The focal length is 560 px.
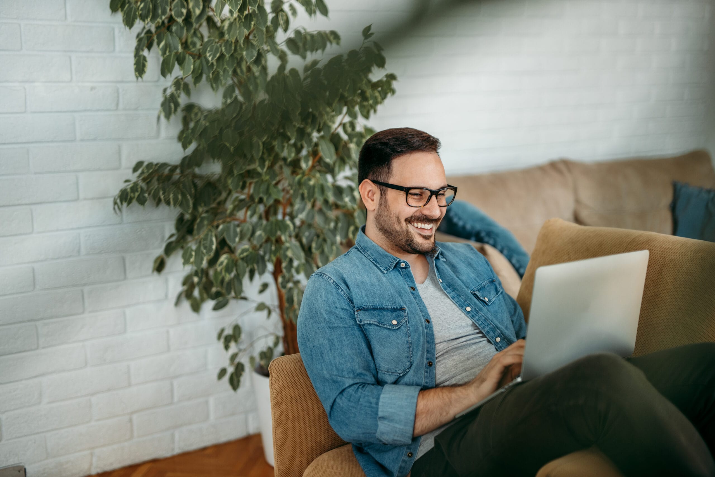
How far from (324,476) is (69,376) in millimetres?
1058

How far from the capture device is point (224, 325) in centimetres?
187

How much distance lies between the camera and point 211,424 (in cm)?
191

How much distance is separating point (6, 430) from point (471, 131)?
182 cm

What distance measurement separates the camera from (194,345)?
6.05 feet

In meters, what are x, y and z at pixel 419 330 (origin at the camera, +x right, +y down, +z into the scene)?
(0.11, 0.17, 1.04)

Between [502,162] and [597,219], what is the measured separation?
44cm

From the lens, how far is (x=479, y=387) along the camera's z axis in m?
0.87

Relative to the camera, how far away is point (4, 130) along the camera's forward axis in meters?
1.47

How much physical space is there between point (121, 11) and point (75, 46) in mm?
196

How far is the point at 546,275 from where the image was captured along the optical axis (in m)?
0.58

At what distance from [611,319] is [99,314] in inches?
58.7

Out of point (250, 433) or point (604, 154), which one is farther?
point (604, 154)

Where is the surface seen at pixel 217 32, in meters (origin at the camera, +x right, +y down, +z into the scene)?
(-0.36, -0.53, 1.44)

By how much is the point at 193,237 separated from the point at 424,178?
0.87 meters

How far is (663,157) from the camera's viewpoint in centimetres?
220

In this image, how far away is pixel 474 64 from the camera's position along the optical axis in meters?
2.00

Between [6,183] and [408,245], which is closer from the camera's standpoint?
[408,245]

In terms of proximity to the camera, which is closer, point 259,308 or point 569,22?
point 569,22

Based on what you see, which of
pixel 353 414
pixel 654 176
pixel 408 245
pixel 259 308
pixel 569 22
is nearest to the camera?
pixel 569 22

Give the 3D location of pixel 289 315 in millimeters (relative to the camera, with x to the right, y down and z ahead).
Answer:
(-193, 218, 1588)

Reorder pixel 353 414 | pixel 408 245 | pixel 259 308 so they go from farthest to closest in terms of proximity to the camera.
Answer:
pixel 259 308, pixel 408 245, pixel 353 414

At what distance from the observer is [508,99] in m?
2.16
